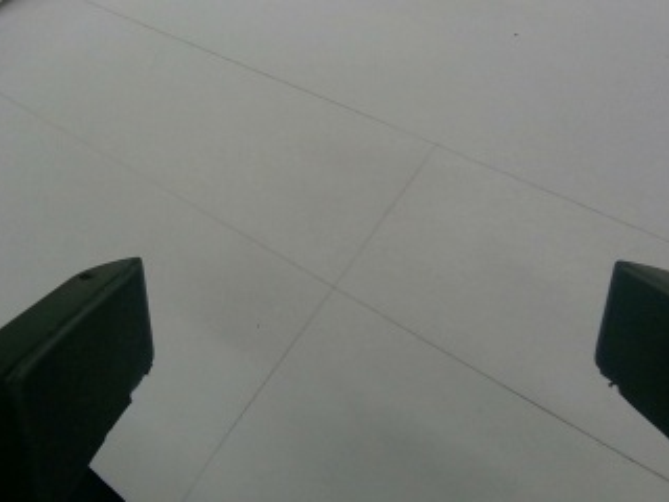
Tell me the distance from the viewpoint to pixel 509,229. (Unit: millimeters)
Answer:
around 202 millimeters
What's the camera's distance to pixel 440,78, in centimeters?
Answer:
around 25.1 centimeters
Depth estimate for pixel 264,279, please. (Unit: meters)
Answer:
around 0.200 meters
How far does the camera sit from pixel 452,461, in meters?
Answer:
around 0.158 meters
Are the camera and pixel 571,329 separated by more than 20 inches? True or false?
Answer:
false
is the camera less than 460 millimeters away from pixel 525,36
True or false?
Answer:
true
